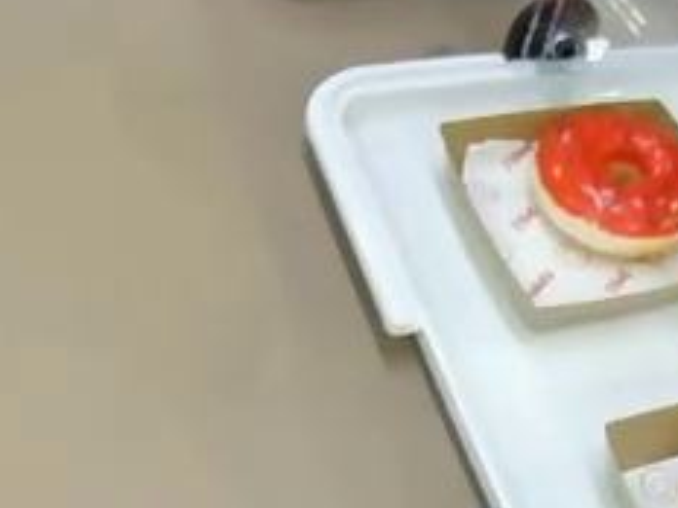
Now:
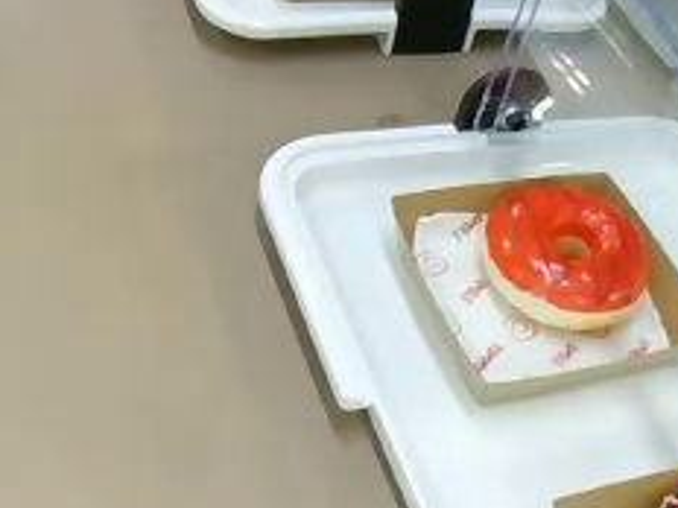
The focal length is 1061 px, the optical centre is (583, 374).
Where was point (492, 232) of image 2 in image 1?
[542, 159]
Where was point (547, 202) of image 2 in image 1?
[598, 128]
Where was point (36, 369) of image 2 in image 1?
[82, 301]
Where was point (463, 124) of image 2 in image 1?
[511, 52]
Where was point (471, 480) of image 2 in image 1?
[523, 405]
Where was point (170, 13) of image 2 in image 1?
out of view
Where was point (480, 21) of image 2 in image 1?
out of view
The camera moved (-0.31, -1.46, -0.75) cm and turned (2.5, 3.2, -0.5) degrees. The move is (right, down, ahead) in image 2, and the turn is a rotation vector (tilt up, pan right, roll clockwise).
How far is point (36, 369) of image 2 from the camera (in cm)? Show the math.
Match in image 1: (82, 301)
Lens distortion: too large to triangulate
Estimated depth ≈ 46.2 cm
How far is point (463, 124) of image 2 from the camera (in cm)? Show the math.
Match in image 1: (511, 52)
Lens distortion: too large to triangulate
Estimated depth ≈ 60.4 cm
